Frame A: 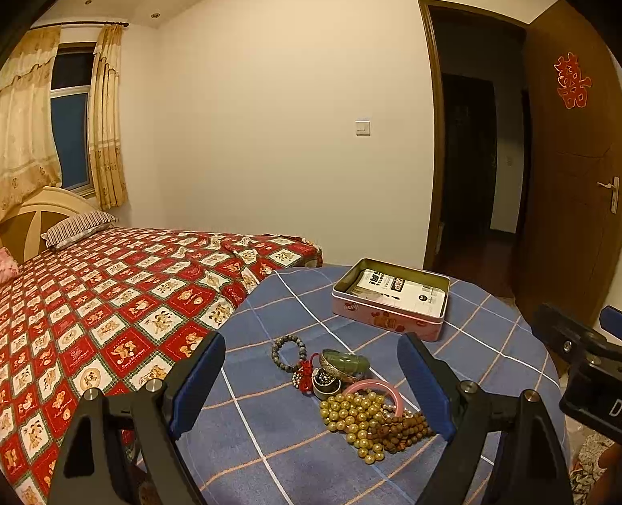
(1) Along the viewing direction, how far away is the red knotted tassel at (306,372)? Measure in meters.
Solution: 0.290 m
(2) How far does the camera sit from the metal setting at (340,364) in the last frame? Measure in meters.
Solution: 0.278 m
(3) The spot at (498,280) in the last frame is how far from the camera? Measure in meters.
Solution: 1.651 m
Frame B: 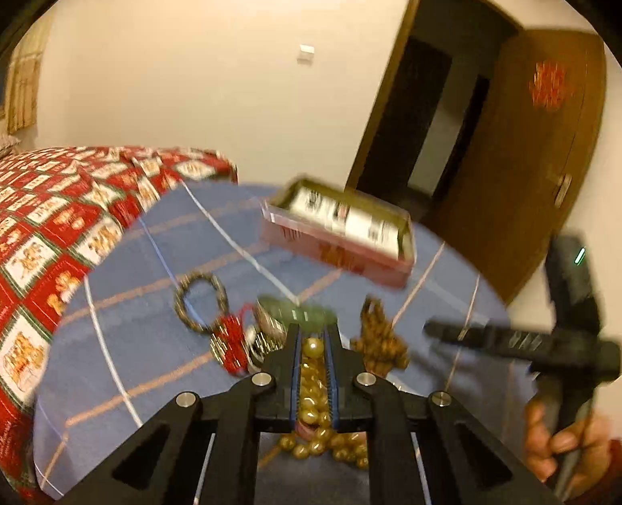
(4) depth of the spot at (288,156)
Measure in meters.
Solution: 1.401 m
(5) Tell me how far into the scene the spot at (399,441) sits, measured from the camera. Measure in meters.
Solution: 0.047 m
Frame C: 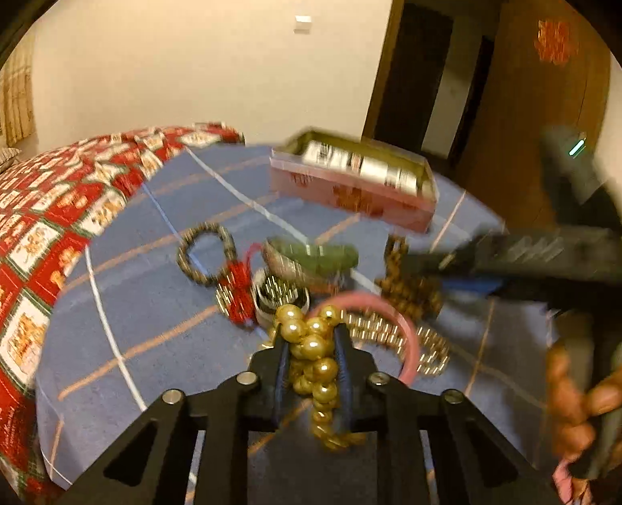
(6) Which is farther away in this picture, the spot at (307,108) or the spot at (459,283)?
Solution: the spot at (307,108)
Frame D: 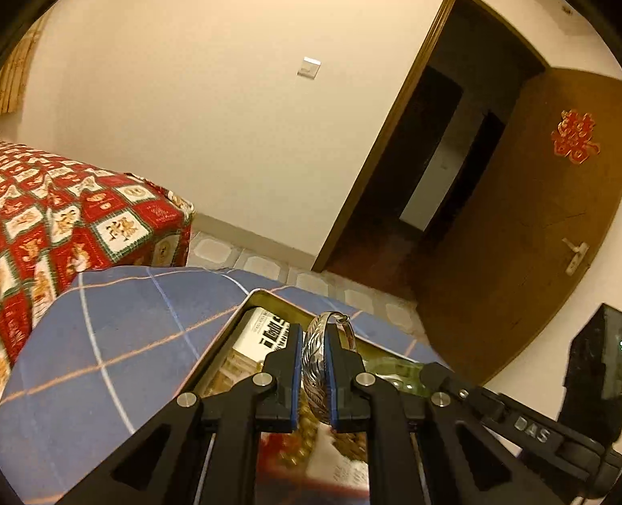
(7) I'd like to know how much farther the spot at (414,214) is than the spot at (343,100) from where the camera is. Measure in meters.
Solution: 1.972 m
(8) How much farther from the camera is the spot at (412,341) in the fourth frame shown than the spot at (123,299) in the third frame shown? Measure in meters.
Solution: 0.180 m
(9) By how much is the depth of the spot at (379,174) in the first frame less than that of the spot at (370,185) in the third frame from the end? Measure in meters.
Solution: 1.463 m
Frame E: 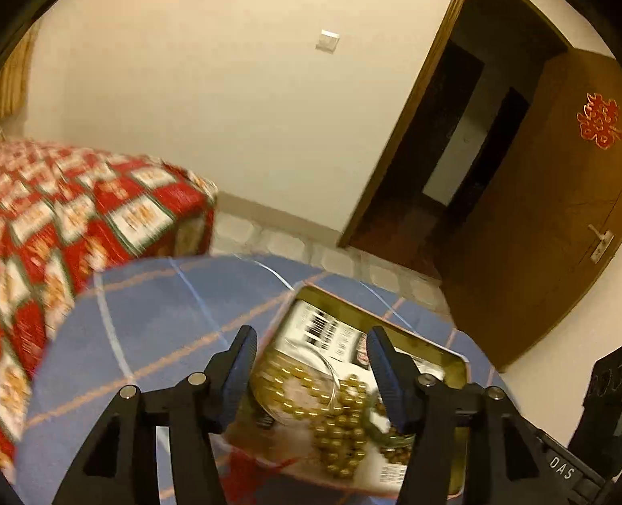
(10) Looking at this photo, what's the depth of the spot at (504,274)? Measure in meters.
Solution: 1.017 m
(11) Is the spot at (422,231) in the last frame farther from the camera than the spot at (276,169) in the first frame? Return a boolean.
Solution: true
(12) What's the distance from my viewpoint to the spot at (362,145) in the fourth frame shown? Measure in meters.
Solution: 1.131 m
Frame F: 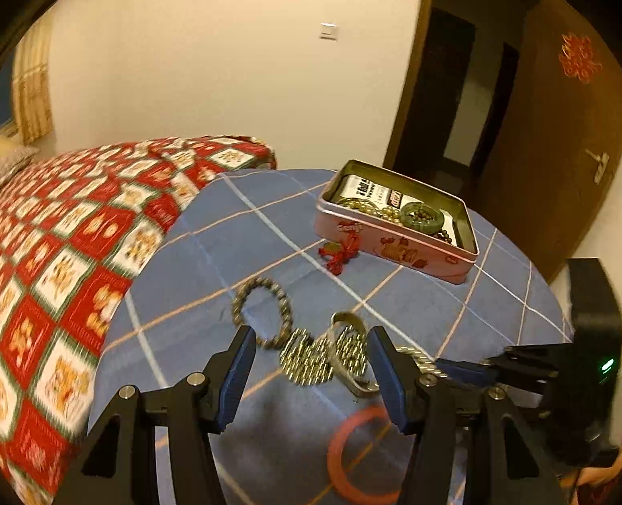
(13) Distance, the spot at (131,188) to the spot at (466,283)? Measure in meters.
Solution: 0.513 m
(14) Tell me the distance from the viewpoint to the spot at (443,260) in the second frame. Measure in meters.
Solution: 0.392 m
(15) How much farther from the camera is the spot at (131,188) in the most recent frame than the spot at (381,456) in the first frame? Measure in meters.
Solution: 0.143 m
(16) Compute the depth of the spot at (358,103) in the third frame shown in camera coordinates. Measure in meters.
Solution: 1.201 m
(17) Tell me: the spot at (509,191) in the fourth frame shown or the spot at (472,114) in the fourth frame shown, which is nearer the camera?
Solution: the spot at (509,191) in the fourth frame shown
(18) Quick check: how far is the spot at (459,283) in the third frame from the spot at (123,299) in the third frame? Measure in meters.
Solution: 0.221 m
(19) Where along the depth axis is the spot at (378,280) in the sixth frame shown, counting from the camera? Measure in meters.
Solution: 0.252 m
